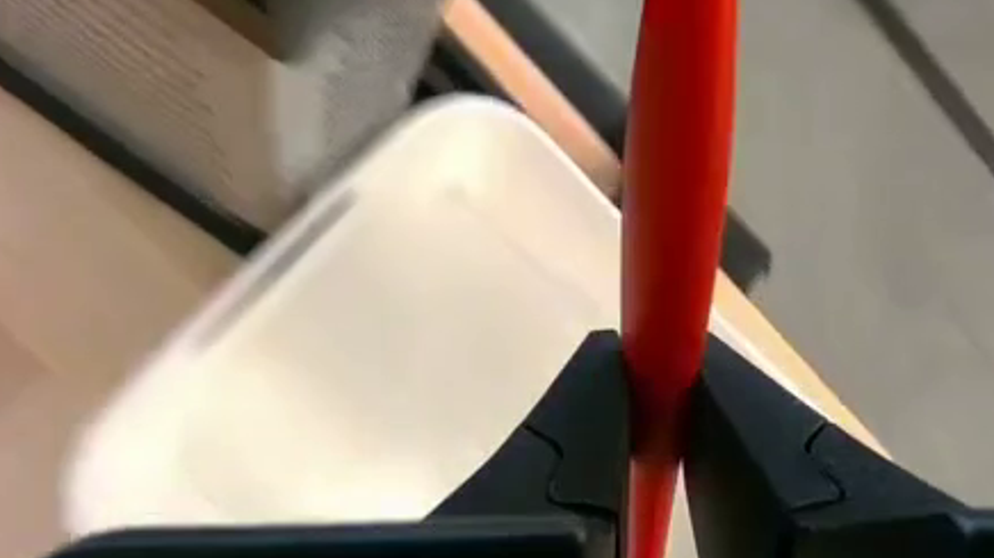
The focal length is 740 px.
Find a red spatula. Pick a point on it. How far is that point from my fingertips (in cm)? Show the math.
Where the fingertips would meet: at (669, 371), depth ≈ 10.9 cm
Red spatula: at (682, 80), depth ≈ 7.3 cm
Forward = object depth - fingertip depth = 7.3 - 10.9 = -3.6 cm
Right of the fingertips ≈ -0.2 cm
Down from the fingertips ≈ -3.5 cm
Straight-line distance = sqrt(forward^2 + right^2 + down^2) = sqrt((-3.6)^2 + (-0.2)^2 + (-3.5)^2) = 5.0 cm
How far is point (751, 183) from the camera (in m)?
1.34
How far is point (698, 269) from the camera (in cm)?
8.1
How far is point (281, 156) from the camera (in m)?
0.16
